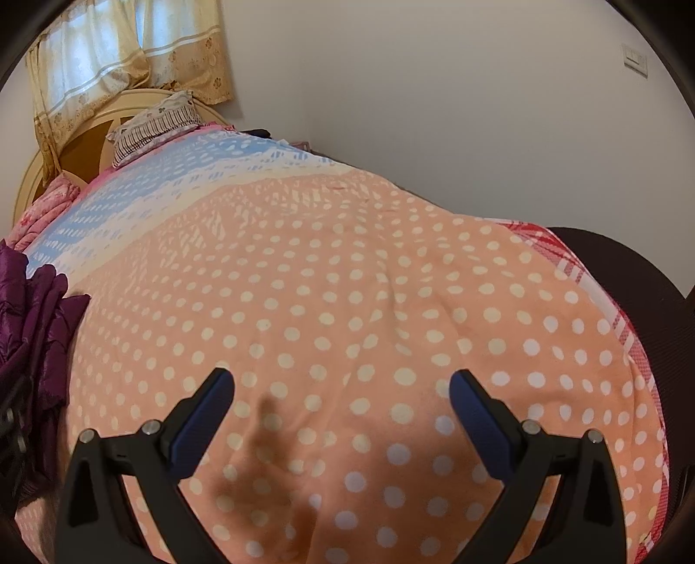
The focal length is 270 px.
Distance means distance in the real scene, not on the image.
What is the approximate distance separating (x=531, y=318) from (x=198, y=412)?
188 millimetres

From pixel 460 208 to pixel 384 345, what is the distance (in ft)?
3.56

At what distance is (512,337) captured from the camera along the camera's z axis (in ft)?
0.45

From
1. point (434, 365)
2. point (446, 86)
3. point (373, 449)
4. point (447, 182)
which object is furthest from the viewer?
point (447, 182)

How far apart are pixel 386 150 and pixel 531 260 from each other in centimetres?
127.9

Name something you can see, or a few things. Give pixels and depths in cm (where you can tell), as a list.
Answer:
- light switch [635,61]
- blanket [348,260]: 20.7 cm

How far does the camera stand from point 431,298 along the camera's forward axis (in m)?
0.17

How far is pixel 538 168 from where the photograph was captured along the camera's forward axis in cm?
62.4

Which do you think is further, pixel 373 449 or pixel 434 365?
pixel 434 365

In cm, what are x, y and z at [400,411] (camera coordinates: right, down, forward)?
(3.0, 5.7, 12.0)

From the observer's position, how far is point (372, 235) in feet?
0.77

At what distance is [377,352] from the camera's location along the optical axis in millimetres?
148

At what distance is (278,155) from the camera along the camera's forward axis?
0.49m

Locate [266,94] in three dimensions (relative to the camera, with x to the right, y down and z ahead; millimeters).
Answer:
(-504, -1400, 1412)

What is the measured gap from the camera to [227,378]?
10.2 cm

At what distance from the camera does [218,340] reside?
0.533 ft

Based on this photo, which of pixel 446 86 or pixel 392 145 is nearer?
pixel 446 86

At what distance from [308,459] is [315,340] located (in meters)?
0.07
